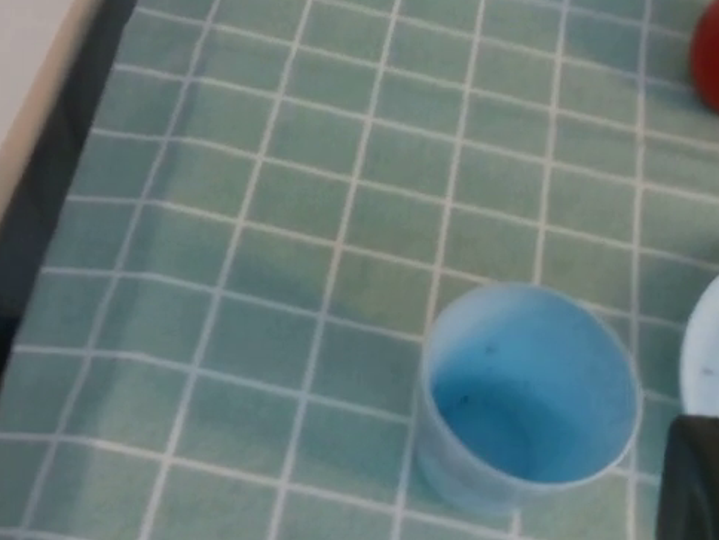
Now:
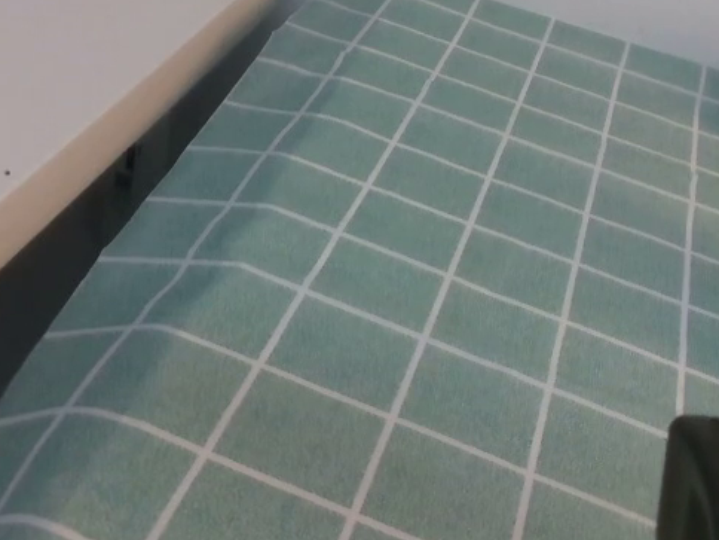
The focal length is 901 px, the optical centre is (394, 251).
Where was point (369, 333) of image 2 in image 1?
[253, 405]
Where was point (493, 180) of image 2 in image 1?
[359, 182]
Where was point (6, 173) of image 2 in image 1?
out of view
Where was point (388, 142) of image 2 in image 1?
[255, 158]
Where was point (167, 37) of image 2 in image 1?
[19, 64]
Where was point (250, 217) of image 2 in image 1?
[137, 291]
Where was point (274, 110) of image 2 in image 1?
[140, 140]
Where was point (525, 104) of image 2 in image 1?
[387, 67]
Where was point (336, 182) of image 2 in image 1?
[210, 225]
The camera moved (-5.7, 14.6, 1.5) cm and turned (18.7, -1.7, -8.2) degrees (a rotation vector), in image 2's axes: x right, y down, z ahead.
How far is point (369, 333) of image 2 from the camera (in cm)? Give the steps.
Same point in image 1: (253, 405)
Lens distortion: small
With the camera's turn undone = (253, 405) rotated by (-18.7, 1.7, 8.2) degrees = (220, 712)
Shift in y = 712 - 333 = 379 px
Pixels from centre = 712 - 251 = 461 px
Depth = (focal length · move down - pixels from centre · move ahead) / shift = (901 · 14.6 - 461 · 1.5) / 379 = (13154.6 - 691.5) / 379 = 12463.1 / 379 = 32.9 cm
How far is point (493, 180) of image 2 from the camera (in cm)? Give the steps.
Same point in image 1: (359, 182)
Lens distortion: small
With the camera's turn undone = (359, 182) rotated by (-18.7, 1.7, 8.2) degrees = (374, 477)
Shift in y = 477 - 180 = 297 px
Pixels from centre = 477 - 251 = 226 px
Depth = (focal length · move down - pixels from centre · move ahead) / shift = (901 · 14.6 - 226 · 1.5) / 297 = (13154.6 - 339) / 297 = 12815.6 / 297 = 43.2 cm
